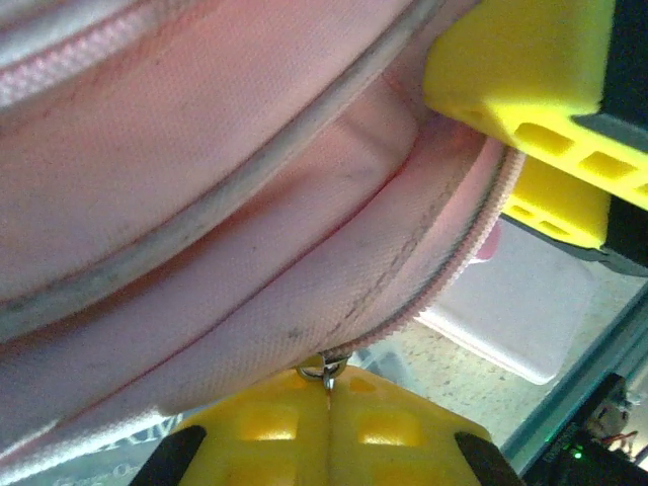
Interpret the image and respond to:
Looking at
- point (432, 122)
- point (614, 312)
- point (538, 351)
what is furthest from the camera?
point (614, 312)

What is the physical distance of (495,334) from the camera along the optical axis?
0.23 meters

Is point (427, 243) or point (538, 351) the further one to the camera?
point (538, 351)

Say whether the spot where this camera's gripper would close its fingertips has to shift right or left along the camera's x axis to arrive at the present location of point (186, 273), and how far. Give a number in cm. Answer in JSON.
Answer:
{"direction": "left", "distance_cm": 2.8}

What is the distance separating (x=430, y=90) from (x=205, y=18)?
48 mm

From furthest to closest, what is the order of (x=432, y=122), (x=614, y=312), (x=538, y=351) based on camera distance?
1. (x=614, y=312)
2. (x=538, y=351)
3. (x=432, y=122)

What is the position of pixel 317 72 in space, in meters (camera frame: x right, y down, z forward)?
(-0.001, -0.032, 0.073)

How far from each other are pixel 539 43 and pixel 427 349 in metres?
0.21

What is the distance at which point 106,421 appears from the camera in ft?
0.24

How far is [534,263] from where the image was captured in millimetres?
238

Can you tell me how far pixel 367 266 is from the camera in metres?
0.07

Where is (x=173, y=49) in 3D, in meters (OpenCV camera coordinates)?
(-0.026, -0.033, 0.067)

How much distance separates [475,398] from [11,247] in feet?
0.94

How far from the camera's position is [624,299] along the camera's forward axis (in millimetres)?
377

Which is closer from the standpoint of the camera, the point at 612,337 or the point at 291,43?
the point at 291,43

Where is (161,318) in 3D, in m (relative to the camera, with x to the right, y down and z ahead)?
(-0.031, 0.014, 0.075)

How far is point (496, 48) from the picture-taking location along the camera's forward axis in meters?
0.07

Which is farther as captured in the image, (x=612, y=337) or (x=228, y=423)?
(x=612, y=337)

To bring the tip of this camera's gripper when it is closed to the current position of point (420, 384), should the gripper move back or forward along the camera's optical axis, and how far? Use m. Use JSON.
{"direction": "forward", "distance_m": 0.153}

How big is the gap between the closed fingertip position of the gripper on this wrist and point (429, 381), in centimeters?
17.8

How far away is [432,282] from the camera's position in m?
0.08

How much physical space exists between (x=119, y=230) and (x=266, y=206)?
1.11 inches

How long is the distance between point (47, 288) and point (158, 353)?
2.3 centimetres

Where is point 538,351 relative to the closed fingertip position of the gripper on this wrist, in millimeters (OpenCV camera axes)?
(139, 38, 164)

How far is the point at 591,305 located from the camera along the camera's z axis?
0.34 meters

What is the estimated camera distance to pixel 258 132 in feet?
0.24
